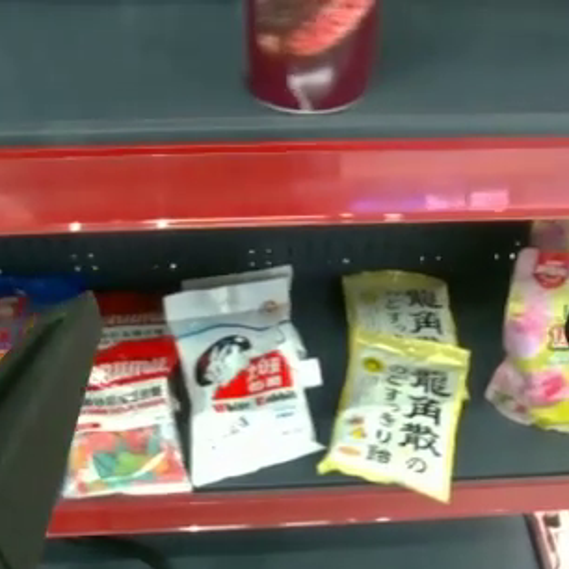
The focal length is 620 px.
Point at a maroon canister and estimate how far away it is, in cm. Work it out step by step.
Location: (309, 36)
Edge pixels: (248, 56), (374, 56)
Size in the image = 374 − 248 = 126 px
True size ≈ 6.0 cm
Depth = focal length × true size / size in the image = 620 × 6.0 / 126 = 29.5 cm
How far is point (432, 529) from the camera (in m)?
0.99
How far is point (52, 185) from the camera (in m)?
0.29
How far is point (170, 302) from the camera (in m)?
0.68
